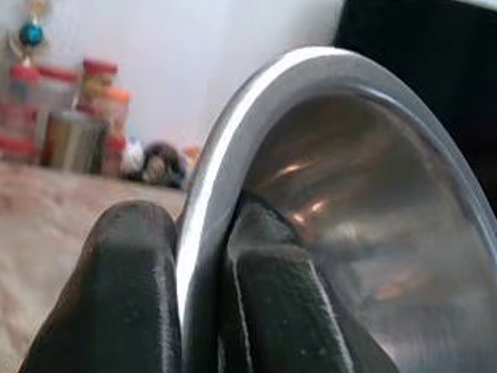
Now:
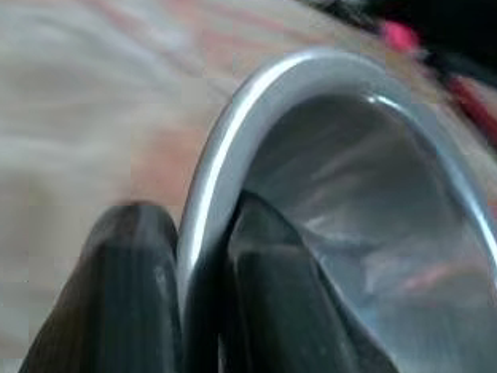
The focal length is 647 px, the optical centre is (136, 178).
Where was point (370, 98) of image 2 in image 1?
on the gripper
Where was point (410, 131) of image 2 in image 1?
on the gripper
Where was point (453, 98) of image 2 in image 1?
hidden
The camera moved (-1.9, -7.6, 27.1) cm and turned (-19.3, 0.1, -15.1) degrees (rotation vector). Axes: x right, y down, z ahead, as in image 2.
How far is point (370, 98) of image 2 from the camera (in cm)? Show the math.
Match in image 1: it moves with the camera, so can't triangulate
Estimated depth ≈ 13.8 cm
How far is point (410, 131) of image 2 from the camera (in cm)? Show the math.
Match in image 1: it moves with the camera, so can't triangulate
Estimated depth ≈ 15.1 cm
